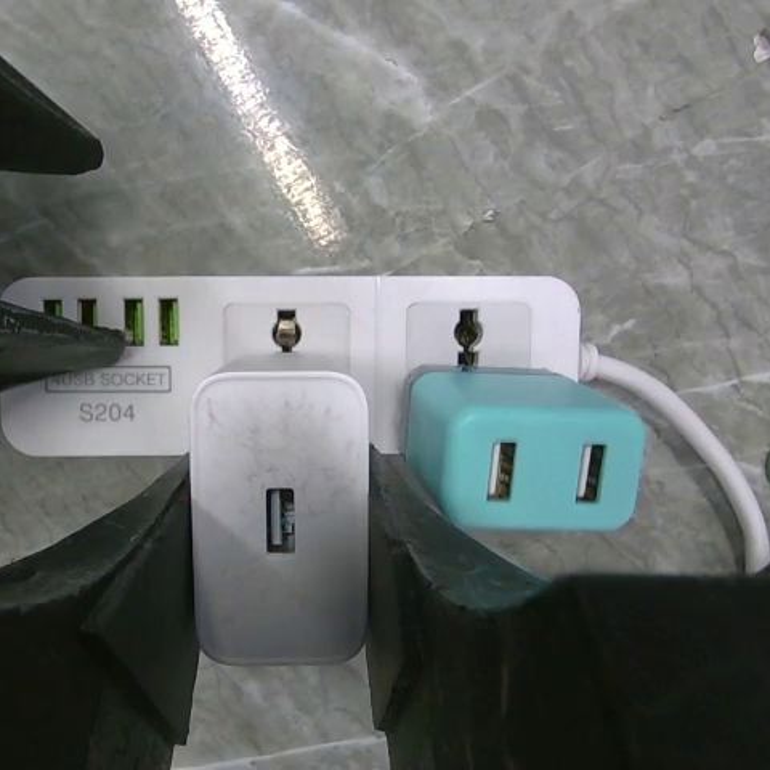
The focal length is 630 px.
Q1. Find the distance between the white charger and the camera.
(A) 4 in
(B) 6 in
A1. A

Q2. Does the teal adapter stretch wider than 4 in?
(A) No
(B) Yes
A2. A

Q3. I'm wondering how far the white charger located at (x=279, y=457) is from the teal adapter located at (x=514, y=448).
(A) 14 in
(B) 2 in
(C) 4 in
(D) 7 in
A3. B

